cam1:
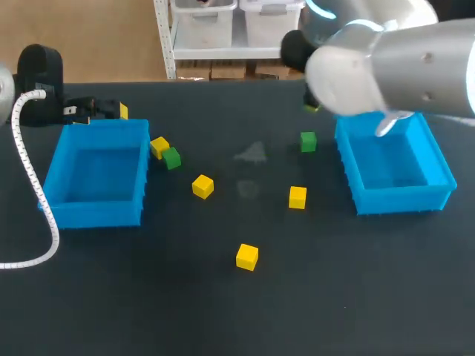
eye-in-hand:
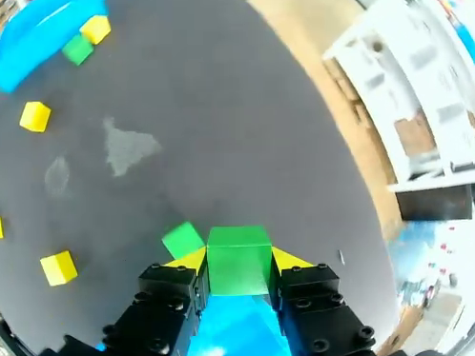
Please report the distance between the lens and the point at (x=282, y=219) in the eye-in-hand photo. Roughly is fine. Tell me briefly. 21 cm or so.
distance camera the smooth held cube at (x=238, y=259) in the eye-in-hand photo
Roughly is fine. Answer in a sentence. That's 9 cm.
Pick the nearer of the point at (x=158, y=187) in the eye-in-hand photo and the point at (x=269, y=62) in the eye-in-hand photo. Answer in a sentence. The point at (x=158, y=187) in the eye-in-hand photo is nearer.
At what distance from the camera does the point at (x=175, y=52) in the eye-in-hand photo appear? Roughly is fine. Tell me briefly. Looks like 21 cm.
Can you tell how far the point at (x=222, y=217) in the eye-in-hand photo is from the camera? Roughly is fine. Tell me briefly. Roughly 20 cm.
